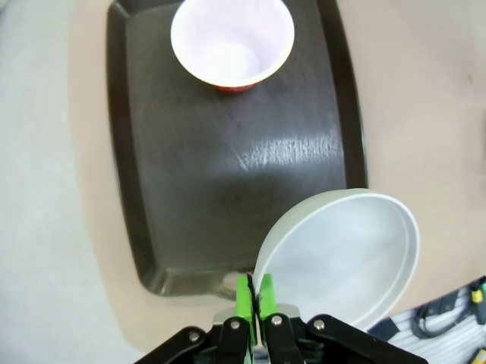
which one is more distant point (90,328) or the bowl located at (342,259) My answer is point (90,328).
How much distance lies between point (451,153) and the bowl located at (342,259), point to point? I get 0.310m.
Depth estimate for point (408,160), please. I'd say 0.323m.
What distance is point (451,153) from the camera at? It's about 0.323m away.
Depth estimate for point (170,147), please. The camera is 0.313m from point (170,147).
